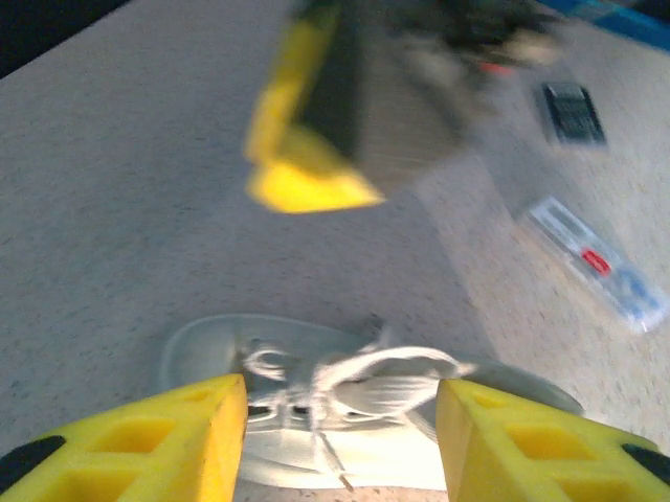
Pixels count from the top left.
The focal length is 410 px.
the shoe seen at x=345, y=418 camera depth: 202 millimeters
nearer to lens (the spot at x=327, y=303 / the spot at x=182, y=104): the spot at x=327, y=303
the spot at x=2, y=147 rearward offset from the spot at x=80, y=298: 64 millimeters
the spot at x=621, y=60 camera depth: 482 millimeters
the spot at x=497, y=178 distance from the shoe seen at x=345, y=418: 279 millimeters
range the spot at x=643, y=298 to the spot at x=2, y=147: 563 millimeters
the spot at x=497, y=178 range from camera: 383 millimeters
